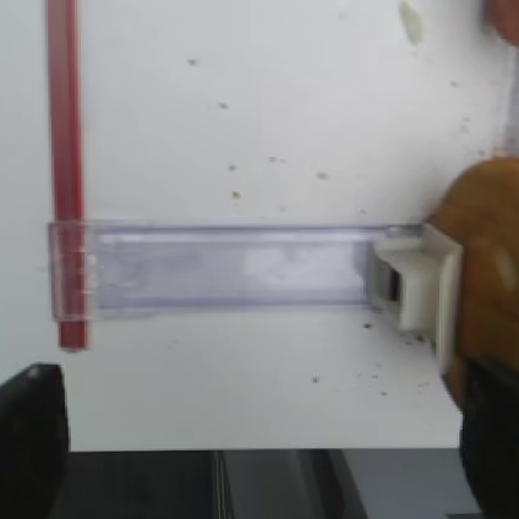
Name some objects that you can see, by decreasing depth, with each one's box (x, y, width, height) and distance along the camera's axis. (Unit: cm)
1. clear plastic strip: [50, 223, 369, 98], 23.4 cm
2. red object: [47, 0, 40, 351], 22.4 cm
3. white plastic clip: [368, 224, 95, 149], 19.4 cm

